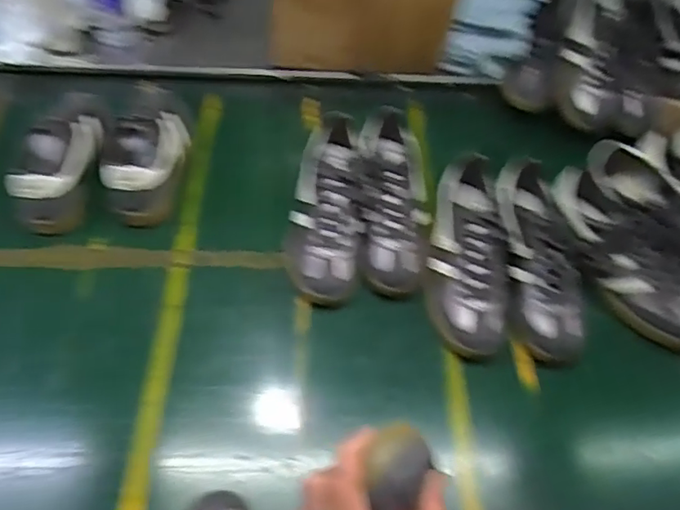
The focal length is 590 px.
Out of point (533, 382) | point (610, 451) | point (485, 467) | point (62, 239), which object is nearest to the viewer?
point (533, 382)

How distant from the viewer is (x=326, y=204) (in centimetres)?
77.6

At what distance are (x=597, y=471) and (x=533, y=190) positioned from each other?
1.688 ft

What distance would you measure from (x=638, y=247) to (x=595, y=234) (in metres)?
0.064

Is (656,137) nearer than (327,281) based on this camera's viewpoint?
No

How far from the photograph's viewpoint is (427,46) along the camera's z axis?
1002 millimetres

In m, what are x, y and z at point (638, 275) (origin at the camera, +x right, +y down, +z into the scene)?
(0.387, 0.027, 0.760)

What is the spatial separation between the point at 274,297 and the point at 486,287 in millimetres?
283

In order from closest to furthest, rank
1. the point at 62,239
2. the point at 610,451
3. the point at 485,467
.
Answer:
the point at 62,239 → the point at 610,451 → the point at 485,467

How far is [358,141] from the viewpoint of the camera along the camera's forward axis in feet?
2.861

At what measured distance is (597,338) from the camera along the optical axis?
0.915 metres

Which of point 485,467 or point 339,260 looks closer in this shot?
point 339,260

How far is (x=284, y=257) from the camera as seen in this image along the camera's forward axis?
0.804 metres

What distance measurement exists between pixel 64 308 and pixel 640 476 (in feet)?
2.894

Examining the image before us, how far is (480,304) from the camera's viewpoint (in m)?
0.732

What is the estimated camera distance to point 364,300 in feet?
2.597

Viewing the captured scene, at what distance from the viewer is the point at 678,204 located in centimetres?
79.2

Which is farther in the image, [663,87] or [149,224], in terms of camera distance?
[663,87]

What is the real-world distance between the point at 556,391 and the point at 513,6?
65.6 centimetres

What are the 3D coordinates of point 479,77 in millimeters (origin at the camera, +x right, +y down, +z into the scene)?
(249, -318, 1048)

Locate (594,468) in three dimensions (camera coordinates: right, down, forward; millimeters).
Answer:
(436, 366, 1004)

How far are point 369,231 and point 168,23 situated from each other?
2.099 feet

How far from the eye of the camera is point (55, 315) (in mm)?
743
